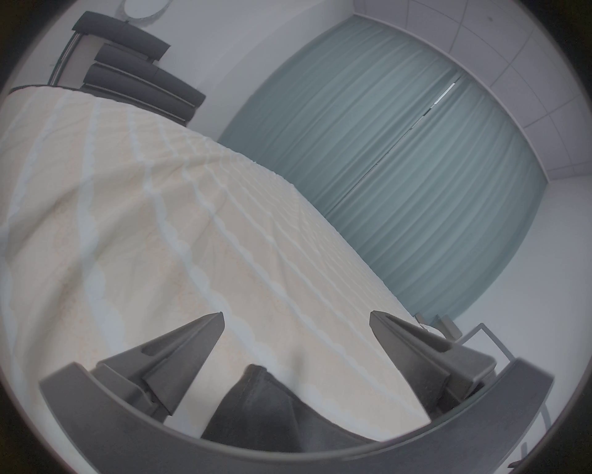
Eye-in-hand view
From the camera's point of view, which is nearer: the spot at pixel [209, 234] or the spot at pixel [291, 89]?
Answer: spot at pixel [209, 234]
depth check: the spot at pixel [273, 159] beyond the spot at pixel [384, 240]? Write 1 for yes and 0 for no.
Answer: 1
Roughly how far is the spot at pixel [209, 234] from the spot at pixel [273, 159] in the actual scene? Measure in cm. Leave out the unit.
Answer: 158.0
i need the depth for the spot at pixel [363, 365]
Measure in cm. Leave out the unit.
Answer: 17.6
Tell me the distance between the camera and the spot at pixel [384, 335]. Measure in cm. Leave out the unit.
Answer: 7.0
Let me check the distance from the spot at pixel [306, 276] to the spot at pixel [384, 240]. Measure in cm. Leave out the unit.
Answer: 126.0
